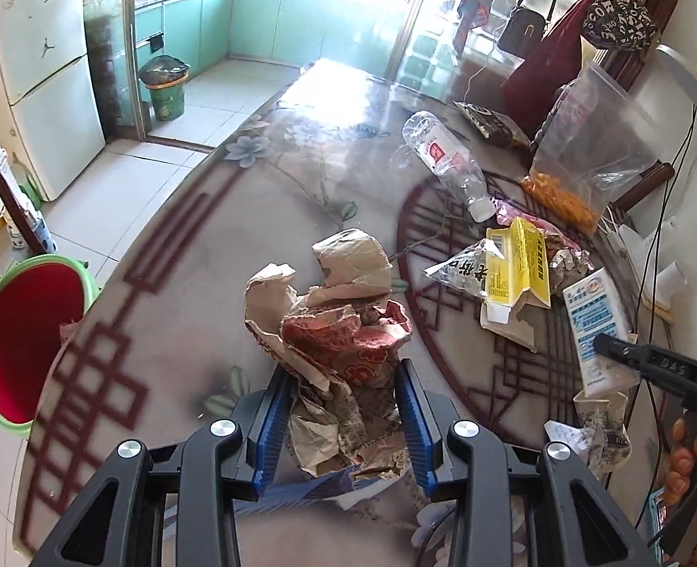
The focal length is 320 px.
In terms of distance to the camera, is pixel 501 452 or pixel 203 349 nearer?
pixel 501 452

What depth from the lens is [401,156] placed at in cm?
41.5

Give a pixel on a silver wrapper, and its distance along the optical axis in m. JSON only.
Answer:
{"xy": [464, 268], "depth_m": 0.279}

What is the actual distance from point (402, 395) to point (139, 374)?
0.661 ft

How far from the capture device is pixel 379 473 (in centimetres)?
10.1

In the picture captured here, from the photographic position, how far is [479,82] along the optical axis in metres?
0.889

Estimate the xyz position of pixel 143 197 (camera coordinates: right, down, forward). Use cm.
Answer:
(-92.6, -39.5, 119.6)

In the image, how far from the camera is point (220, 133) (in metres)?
1.528

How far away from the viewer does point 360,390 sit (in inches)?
4.19

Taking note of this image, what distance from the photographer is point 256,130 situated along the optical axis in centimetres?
37.8

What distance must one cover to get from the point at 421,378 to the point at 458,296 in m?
0.099

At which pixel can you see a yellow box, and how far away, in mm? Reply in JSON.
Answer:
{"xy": [524, 262], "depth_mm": 290}

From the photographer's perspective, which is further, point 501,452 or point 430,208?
point 430,208

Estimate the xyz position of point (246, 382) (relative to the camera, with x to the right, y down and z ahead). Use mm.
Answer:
(-74, 72, 217)

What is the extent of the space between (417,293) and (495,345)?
9.5 centimetres

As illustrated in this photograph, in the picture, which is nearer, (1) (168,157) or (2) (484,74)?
(2) (484,74)

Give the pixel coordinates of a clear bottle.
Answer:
(446,161)

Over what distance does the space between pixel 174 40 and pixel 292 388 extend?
94.64 inches

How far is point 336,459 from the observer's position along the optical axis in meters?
0.102

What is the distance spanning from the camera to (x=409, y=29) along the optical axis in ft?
2.689

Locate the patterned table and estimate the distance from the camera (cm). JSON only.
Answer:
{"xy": [179, 273], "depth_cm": 24.9}
